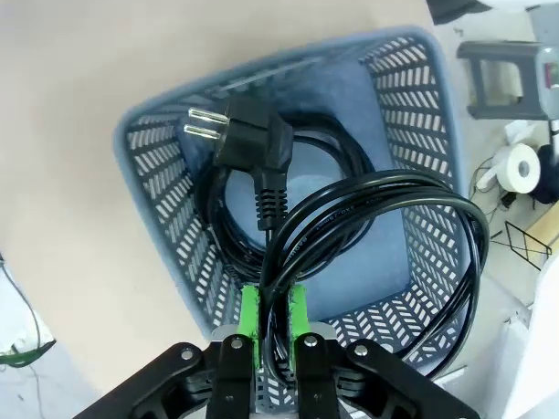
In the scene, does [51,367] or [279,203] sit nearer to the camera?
[279,203]

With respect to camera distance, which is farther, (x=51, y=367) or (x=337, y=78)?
(x=51, y=367)

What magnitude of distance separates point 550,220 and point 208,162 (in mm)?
1693

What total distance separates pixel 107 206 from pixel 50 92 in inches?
5.65

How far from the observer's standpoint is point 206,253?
0.291m

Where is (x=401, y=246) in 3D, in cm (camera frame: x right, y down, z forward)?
(14.3, 4.2, 36.7)

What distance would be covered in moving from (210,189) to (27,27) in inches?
11.33

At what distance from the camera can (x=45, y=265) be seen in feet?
1.116

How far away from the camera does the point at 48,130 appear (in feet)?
0.952

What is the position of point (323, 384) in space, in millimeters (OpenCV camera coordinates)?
(13, 51, 85)

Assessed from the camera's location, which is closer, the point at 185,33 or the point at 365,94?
the point at 185,33

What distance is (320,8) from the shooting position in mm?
278

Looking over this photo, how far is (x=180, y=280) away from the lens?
0.219m

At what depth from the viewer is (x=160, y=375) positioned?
3.59 inches

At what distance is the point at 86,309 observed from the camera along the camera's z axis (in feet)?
1.197

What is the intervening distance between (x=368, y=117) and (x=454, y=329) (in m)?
0.231

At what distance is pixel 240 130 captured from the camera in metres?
0.134

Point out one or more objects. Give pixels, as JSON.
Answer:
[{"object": "coiled cable", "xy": [351, 216]}]
